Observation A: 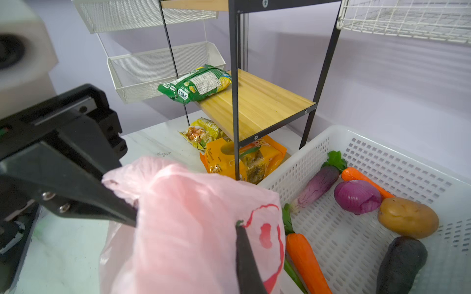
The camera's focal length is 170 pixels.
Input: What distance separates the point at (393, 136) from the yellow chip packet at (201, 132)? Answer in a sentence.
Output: distance from the point at (393, 136) to the yellow chip packet at (201, 132) is roughly 45.9 centimetres
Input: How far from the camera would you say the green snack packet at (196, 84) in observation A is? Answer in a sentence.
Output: The estimated depth of the green snack packet at (196, 84) in observation A from the camera is 37.2 centimetres.
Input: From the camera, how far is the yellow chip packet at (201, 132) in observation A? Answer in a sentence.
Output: The range from the camera to the yellow chip packet at (201, 132) in observation A is 49.2 centimetres.
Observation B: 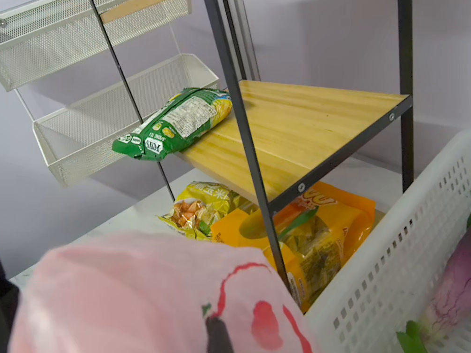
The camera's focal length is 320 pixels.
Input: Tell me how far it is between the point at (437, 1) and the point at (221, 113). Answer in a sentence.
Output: A string stretched from the point at (437, 1) to the point at (221, 113) would measure 29.0 centimetres.
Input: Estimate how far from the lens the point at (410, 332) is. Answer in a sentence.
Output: In camera coordinates, the point at (410, 332) has a depth of 31.8 centimetres.
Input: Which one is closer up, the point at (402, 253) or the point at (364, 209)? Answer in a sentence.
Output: In the depth comparison of the point at (402, 253) and the point at (364, 209), the closer one is the point at (402, 253).
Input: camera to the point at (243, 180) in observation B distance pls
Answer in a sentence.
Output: The point at (243, 180) in observation B appears at a camera distance of 30.5 centimetres.
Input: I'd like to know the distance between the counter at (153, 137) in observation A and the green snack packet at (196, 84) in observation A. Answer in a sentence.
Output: Measured in 3D, the distance from the counter at (153, 137) in observation A to the green snack packet at (196, 84) in observation A is 30.4 centimetres.
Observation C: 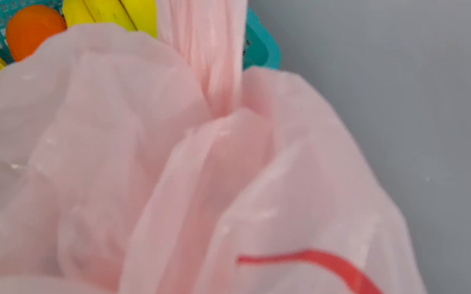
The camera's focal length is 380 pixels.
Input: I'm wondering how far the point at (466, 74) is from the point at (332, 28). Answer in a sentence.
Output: A straight line from the point at (332, 28) to the point at (466, 74) would be 14.9 centimetres long.
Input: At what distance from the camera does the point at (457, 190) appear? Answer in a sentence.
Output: Relative to the camera, the point at (457, 190) sits at a depth of 37.6 centimetres.
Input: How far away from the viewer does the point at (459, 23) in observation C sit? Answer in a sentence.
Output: Measured from the camera, the point at (459, 23) in observation C is 32.7 centimetres away.
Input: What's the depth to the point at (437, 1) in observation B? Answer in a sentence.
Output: The camera is separated from the point at (437, 1) in observation B by 40.4 centimetres.
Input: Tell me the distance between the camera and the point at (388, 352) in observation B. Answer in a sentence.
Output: The point at (388, 352) in observation B sits 30.8 centimetres from the camera.
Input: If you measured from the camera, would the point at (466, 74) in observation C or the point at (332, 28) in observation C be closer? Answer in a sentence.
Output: Looking at the point at (466, 74) in observation C and the point at (332, 28) in observation C, the camera sits closer to the point at (466, 74) in observation C.
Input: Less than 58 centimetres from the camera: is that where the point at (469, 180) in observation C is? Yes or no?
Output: yes
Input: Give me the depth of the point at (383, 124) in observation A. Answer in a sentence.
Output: The point at (383, 124) in observation A appears at a camera distance of 36.2 centimetres.
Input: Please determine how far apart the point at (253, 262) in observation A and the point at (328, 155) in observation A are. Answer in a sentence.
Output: The distance of the point at (253, 262) in observation A from the point at (328, 155) in observation A is about 41.8 centimetres.
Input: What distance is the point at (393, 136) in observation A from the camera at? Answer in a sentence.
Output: The point at (393, 136) in observation A has a depth from the camera of 35.3 centimetres.
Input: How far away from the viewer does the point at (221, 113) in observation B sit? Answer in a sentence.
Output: The estimated depth of the point at (221, 113) in observation B from the camera is 41.4 centimetres.
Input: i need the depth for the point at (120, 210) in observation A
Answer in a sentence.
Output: The point at (120, 210) in observation A appears at a camera distance of 9.9 centimetres.
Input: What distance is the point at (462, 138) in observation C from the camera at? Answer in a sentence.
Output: The scene depth at the point at (462, 138) in observation C is 35.6 centimetres.
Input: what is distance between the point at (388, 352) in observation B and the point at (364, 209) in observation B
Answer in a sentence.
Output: The Euclidean distance from the point at (388, 352) in observation B to the point at (364, 209) in observation B measures 13.5 centimetres.
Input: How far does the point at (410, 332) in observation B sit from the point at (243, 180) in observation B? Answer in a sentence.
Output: The point at (243, 180) in observation B and the point at (410, 332) in observation B sit about 19.9 centimetres from each other.
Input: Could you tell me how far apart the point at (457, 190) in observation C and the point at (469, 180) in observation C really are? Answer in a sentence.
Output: From the point at (457, 190) in observation C to the point at (469, 180) in observation C it is 1.5 centimetres.
